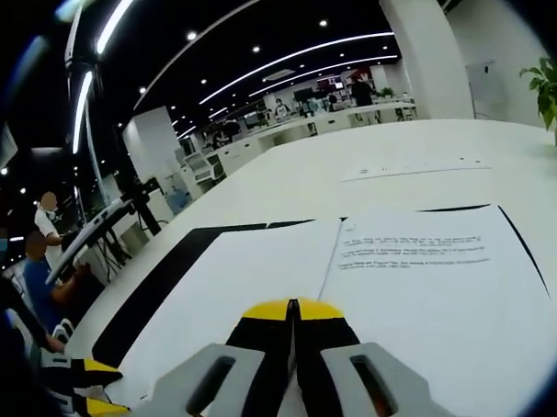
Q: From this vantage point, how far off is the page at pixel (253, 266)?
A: 7.4 inches
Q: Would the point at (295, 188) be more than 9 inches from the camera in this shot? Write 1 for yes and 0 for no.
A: 1
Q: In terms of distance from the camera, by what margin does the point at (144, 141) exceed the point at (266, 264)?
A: 129.0 inches
